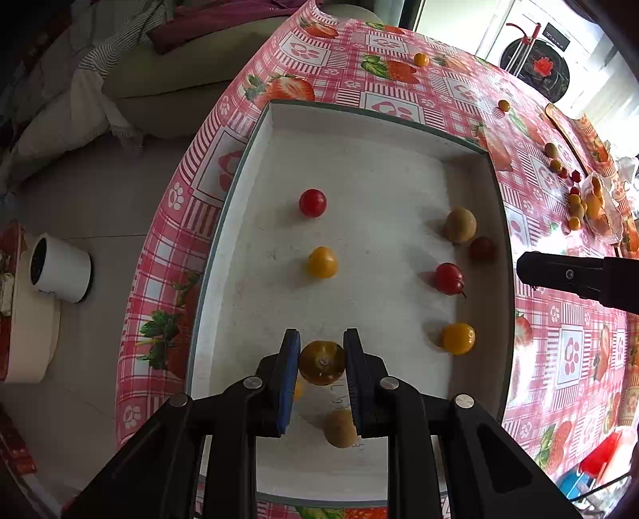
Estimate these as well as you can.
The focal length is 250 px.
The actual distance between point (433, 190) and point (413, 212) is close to 4 cm.
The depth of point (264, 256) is 17 cm.
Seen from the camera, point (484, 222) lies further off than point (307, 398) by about 4 cm.
